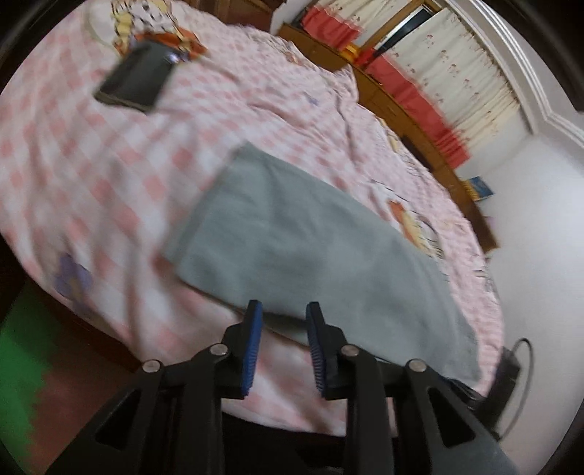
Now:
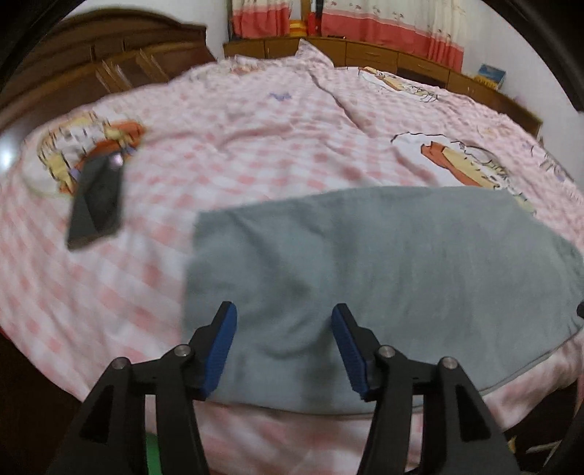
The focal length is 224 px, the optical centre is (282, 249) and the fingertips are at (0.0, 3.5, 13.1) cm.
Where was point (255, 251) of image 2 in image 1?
[273, 189]
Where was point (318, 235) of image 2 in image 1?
[317, 202]
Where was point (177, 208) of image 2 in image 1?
[223, 125]
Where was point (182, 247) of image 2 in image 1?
[220, 154]
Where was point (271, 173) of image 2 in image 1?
[287, 149]
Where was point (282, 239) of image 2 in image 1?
[294, 193]
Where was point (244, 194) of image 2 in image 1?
[270, 150]
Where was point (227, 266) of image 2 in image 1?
[251, 187]
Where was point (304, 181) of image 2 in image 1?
[310, 168]
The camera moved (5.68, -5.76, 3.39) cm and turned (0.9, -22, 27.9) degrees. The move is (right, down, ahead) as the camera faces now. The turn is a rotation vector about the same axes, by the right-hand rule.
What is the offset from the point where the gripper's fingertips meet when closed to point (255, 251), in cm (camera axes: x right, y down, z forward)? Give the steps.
Same point in image 1: (273, 189)
Lens distortion: small
Without the rotation = (273, 189) rotated by (-0.9, 22, -27.9) degrees = (330, 181)
Parallax in x = 330 - 255 = 75 px
Pixels from centre = 330 - 282 = 48 px
Depth = (focal length · move right - pixels from centre · move ahead) / parallax = (224 · 5.68 - 48 · 3.39) / 75 = (1272.32 - 162.72) / 75 = 1109.6 / 75 = 14.8 cm
Right of the camera = (x - centre x) · depth / focal length = (255 - 282) · 14.8 / 224 = -1.8 cm
Down from the camera = (y - centre y) · depth / focal length = (251 - 249) · 14.8 / 224 = 0.1 cm
Offset = (right, down, depth) - fingertips = (-1.8, 0.1, 14.8) - (0.0, 3.5, 13.1) = (-1.8, -3.4, 1.7) cm
Between the fingers? no
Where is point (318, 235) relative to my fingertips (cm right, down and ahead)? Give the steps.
Same point in image 1: (317, 202)
Lens distortion: small
Without the rotation = (317, 202) rotated by (-0.9, 22, -27.9) degrees = (381, 166)
Parallax in y = 166 - 235 = -69 px
Pixels from centre = 166 - 249 = -83 px
Depth = (focal length · move down - pixels from centre · move ahead) / parallax = (224 · (-5.76) - (-83) · 3.39) / (-69) = (-1290.24 - (-281.37)) / (-69) = -1008.87 / (-69) = 14.6 cm
Right of the camera = (x - centre x) · depth / focal length = (318 - 282) · 14.6 / 224 = 2.3 cm
Down from the camera = (y - centre y) · depth / focal length = (235 - 249) · 14.6 / 224 = -0.9 cm
Offset = (right, down, depth) - fingertips = (2.3, -0.9, 14.6) - (0.0, 3.5, 13.1) = (2.3, -4.4, 1.5) cm
Between the fingers? no
